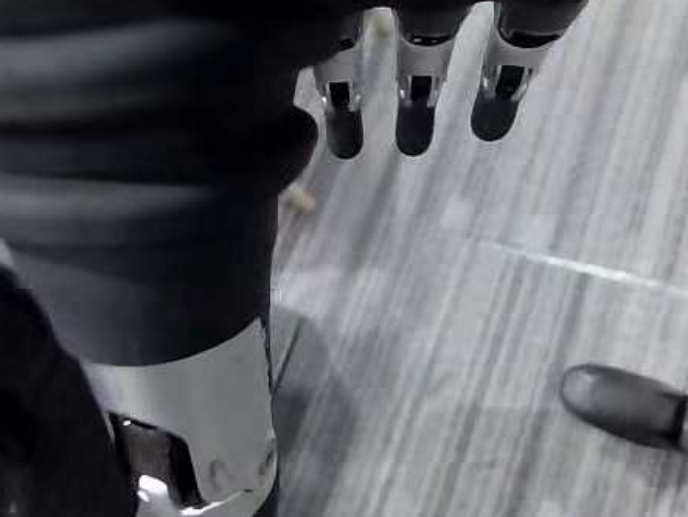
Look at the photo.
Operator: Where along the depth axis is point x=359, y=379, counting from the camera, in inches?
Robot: approximately 24.5 inches
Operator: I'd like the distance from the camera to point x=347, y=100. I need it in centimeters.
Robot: approximately 15.7 centimeters
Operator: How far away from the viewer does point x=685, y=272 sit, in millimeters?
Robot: approximately 514 millimeters
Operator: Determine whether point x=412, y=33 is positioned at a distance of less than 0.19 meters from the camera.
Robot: yes
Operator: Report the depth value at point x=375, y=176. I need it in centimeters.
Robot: approximately 71.4 centimeters
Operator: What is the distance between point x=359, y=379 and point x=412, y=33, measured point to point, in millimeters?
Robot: approximately 549 millimeters
